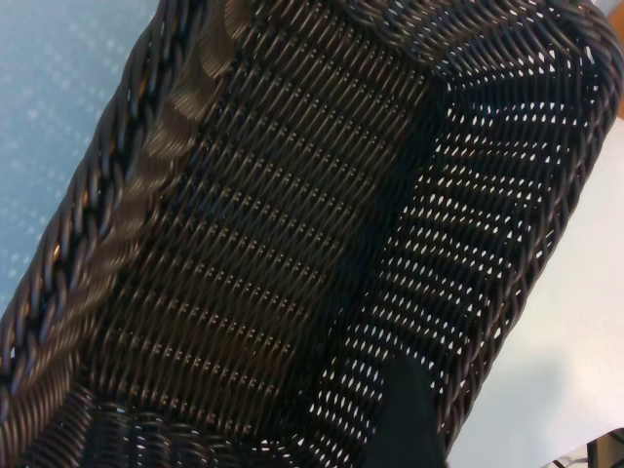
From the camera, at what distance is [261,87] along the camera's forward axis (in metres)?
0.207

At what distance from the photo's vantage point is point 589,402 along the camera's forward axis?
35.4 cm

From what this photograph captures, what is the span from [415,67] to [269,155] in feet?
0.270

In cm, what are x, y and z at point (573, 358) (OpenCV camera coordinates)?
(17.0, 9.1, 33.7)

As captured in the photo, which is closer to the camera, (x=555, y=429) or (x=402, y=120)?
(x=402, y=120)

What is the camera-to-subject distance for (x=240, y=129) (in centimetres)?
20.7

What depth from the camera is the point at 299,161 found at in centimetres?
22.1

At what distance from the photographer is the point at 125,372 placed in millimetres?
209

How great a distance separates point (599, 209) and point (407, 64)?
0.169 meters

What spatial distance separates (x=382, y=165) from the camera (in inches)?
9.46

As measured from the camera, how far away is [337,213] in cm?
23.5

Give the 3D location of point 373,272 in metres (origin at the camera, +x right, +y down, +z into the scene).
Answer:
(0.027, 0.025, 0.248)

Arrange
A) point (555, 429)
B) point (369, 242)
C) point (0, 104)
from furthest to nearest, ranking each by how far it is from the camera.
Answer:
point (555, 429) > point (369, 242) > point (0, 104)

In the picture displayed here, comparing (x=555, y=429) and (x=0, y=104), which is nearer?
(x=0, y=104)

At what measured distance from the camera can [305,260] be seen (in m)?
0.234

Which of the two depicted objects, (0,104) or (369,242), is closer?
(0,104)

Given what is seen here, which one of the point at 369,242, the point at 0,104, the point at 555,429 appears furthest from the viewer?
the point at 555,429

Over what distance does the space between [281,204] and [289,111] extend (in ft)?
0.131

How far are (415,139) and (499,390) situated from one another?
6.82 inches

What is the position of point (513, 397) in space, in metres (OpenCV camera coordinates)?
(0.124, 0.112, 0.321)

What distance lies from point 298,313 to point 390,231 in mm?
60

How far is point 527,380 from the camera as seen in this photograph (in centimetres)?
32.3
